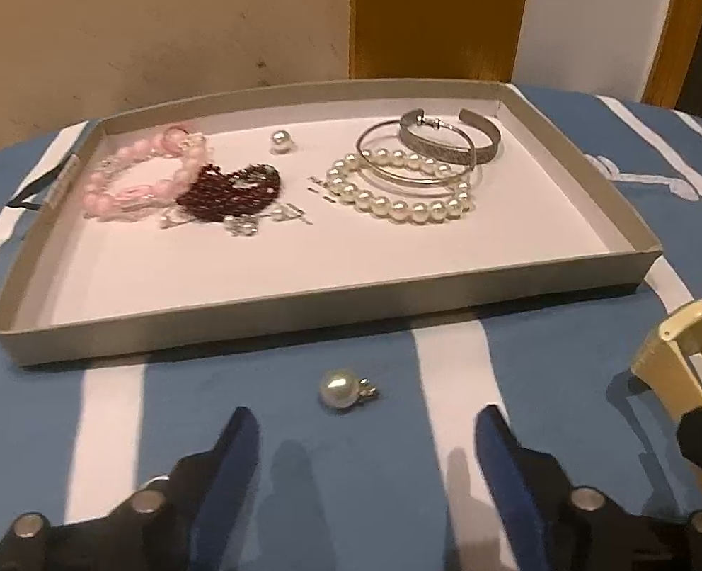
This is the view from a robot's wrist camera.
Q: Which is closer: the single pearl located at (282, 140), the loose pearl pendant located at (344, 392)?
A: The loose pearl pendant, it seems.
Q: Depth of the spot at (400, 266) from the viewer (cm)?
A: Approximately 19.1 centimetres.
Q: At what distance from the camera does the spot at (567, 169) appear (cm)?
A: Maybe 23.5 centimetres.
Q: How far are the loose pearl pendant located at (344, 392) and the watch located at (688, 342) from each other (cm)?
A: That's roughly 12.8 centimetres.
